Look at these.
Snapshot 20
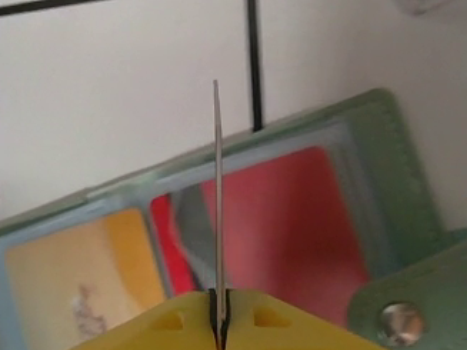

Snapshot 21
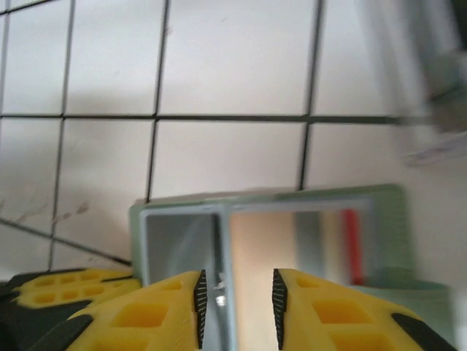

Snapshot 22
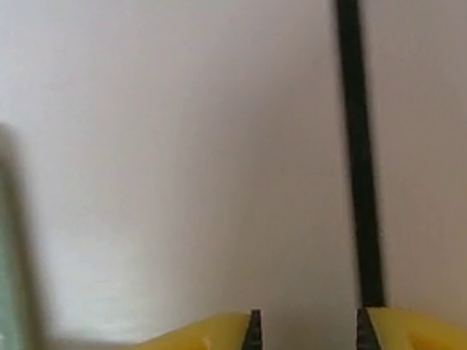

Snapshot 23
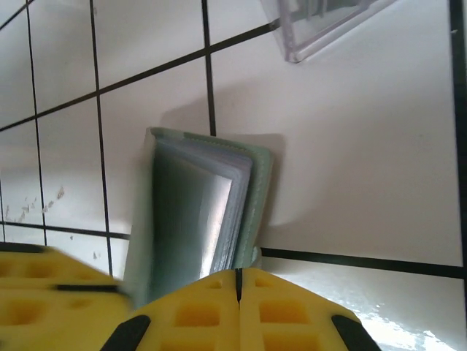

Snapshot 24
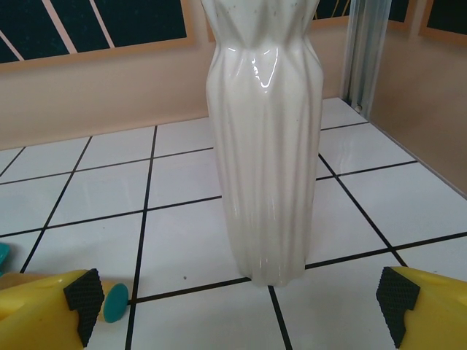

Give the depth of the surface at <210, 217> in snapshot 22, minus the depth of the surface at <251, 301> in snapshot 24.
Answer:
-99 millimetres
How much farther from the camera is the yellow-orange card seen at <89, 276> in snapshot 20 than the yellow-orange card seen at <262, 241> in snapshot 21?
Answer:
35 millimetres
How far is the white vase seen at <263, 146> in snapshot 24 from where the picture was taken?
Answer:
139 millimetres
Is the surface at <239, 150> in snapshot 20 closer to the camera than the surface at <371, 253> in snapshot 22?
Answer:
No
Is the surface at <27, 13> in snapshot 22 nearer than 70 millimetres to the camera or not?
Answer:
No
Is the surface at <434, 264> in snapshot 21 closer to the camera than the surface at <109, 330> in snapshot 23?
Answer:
No
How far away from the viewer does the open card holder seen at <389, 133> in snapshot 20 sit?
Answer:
155 millimetres
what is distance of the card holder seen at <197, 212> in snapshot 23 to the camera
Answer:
137 millimetres
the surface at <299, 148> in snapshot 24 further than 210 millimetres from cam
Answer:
No
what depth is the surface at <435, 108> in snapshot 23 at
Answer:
94 millimetres
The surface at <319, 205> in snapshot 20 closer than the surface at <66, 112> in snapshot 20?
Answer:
Yes
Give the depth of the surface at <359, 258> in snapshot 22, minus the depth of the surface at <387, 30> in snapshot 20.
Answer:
-56 millimetres
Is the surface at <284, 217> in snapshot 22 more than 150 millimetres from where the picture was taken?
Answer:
No
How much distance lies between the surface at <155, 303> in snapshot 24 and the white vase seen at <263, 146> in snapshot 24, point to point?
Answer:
144 millimetres
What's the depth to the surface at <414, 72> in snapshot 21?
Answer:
122 millimetres
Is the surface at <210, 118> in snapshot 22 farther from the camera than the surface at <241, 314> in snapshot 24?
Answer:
No
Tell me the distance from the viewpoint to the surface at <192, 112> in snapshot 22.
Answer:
98 millimetres
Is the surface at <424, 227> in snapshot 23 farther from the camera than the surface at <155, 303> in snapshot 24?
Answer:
No
